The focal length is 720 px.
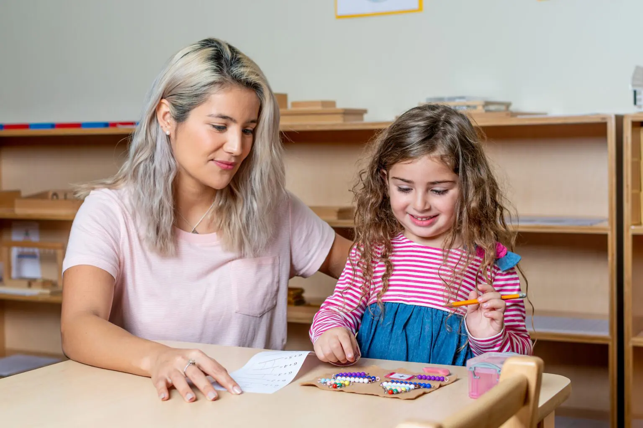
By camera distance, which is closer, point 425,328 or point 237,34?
point 425,328

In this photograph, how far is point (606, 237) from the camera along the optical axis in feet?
8.70

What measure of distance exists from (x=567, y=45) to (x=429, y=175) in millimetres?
1434

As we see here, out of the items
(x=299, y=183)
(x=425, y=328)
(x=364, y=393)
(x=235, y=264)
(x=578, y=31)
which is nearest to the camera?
(x=364, y=393)

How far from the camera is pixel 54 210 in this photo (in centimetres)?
316

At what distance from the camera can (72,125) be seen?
3.22 m

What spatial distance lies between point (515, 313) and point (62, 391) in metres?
0.86

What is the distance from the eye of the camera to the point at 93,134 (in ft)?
10.9

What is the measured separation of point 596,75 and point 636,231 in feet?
2.03

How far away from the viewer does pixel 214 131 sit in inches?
63.0

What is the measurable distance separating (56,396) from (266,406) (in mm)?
355

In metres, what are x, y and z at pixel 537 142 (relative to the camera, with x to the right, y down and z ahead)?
(0.81, -0.27, 2.71)

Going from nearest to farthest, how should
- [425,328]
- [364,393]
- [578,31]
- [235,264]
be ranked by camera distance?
[364,393]
[425,328]
[235,264]
[578,31]

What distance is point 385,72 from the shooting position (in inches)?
114

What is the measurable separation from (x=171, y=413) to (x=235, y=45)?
2338 mm

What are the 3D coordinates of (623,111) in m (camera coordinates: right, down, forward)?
(1.07, -0.36, 2.56)

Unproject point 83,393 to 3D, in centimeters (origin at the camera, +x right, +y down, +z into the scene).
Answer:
(-39, 30, 120)

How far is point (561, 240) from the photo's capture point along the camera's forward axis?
8.98 feet

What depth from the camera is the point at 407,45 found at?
2.86 meters

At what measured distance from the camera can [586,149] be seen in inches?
104

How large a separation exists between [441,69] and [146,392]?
77.8 inches

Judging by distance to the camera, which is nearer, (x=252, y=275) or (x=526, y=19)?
(x=252, y=275)

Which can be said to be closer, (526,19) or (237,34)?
(526,19)
